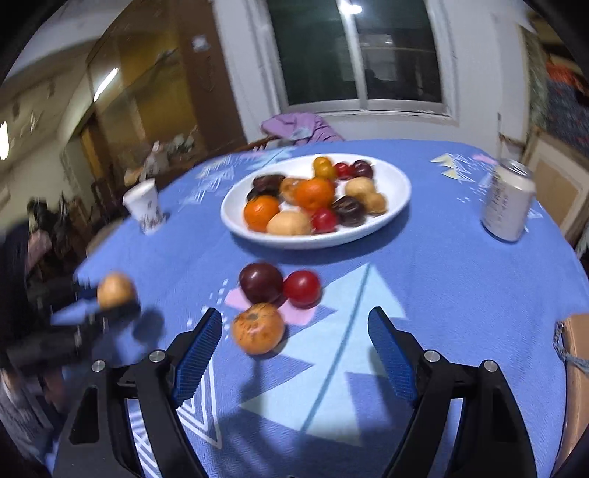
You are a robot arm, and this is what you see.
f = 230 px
distance camera to the spot at pixel (414, 325): 15 centimeters
camera range to the spot at pixel (306, 417): 12 centimeters
distance from camera to the spot at pixel (373, 313): 11 centimeters
